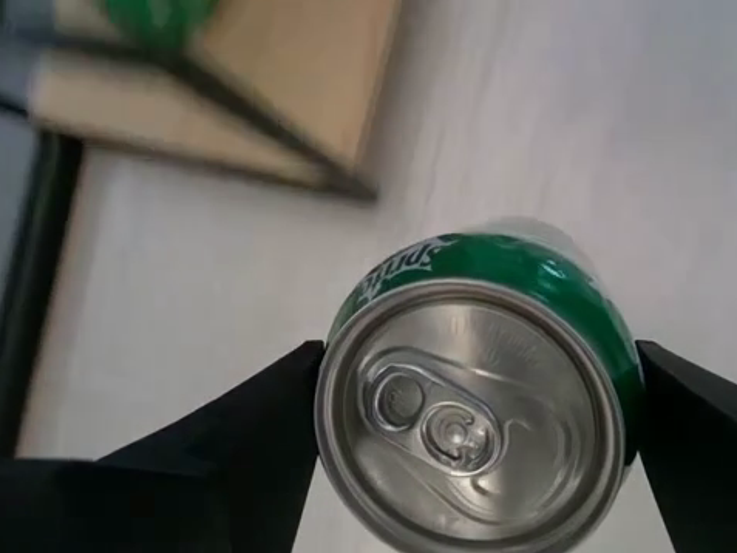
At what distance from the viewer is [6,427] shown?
0.328 m

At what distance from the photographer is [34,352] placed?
1.080 ft

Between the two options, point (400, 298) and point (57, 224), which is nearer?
point (400, 298)

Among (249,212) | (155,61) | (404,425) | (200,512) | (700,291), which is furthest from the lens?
(249,212)

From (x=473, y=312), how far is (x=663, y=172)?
216 mm

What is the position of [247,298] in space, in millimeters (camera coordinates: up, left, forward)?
(-13, 69, 295)

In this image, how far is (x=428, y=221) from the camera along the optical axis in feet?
0.889

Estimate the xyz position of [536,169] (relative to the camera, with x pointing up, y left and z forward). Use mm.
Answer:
(57, -89, 258)

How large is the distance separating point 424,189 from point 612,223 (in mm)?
100

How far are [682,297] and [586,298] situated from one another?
19.7 cm

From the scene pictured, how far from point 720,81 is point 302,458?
0.890 ft

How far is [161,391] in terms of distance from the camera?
1.007 feet

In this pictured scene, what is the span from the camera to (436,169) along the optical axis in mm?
271

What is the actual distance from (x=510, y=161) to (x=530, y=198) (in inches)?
0.89

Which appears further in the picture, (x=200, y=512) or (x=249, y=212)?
(x=249, y=212)

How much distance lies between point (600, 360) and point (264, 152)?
201mm

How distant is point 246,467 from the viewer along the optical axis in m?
0.072

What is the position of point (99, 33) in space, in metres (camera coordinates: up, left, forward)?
(0.126, 0.138, 0.269)

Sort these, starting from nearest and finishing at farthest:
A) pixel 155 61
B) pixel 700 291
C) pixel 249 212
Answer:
pixel 700 291 → pixel 155 61 → pixel 249 212

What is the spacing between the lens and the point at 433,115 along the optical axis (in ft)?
0.896

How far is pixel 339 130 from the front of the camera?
0.772 ft

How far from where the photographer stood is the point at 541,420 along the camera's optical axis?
0.077 metres

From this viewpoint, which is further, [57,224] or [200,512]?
[57,224]
